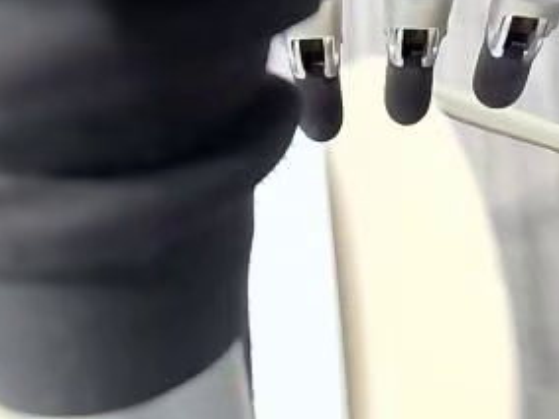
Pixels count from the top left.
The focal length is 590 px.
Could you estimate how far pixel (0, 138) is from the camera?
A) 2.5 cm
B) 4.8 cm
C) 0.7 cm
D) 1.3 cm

B) 4.8 cm

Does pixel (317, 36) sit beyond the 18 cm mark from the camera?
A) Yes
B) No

B) No

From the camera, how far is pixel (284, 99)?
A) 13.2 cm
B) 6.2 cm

B) 6.2 cm

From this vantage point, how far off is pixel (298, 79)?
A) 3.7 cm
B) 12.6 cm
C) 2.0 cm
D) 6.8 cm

B) 12.6 cm

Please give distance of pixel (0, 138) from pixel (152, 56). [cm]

1.2 cm

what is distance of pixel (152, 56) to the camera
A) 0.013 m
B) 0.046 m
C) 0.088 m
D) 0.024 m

B) 0.046 m

